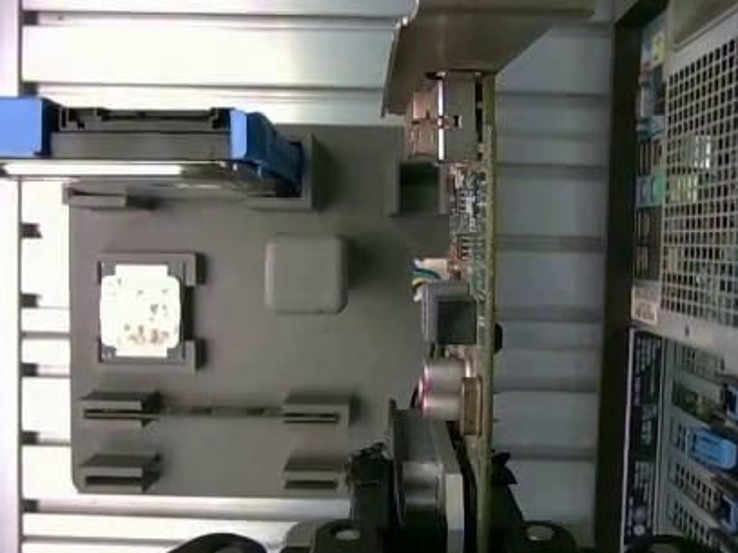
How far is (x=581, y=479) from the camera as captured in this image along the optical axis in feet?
1.318

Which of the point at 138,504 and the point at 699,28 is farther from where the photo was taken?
the point at 138,504

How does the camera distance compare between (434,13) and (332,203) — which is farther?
(332,203)

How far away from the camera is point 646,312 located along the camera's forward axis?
1.172 ft

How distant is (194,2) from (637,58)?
0.243 metres

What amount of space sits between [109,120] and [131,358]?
17.7 centimetres

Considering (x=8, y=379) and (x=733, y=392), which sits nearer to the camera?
(x=733, y=392)

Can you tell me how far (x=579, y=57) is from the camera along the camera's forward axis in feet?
1.271

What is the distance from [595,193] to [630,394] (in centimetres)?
11.1

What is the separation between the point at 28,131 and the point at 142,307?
0.514ft

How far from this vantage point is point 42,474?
418mm

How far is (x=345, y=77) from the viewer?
0.395 m

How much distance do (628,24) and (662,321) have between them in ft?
0.515

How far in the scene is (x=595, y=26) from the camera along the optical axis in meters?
0.386

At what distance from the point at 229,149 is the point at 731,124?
0.188 meters

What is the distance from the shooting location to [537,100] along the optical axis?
39.0cm

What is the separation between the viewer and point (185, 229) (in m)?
0.399

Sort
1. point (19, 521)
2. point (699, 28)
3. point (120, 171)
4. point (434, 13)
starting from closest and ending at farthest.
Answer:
point (434, 13) < point (120, 171) < point (699, 28) < point (19, 521)

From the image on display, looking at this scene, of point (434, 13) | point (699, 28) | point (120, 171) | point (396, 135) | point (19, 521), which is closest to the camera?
point (434, 13)

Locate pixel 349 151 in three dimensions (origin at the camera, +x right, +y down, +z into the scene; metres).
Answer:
(-0.011, -0.069, 0.394)

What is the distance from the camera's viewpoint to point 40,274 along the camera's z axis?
1.348 ft

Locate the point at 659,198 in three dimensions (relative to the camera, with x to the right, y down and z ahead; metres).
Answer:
(0.142, -0.038, 0.344)

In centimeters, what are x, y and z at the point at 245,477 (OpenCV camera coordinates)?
(-6.9, 11.3, 40.4)
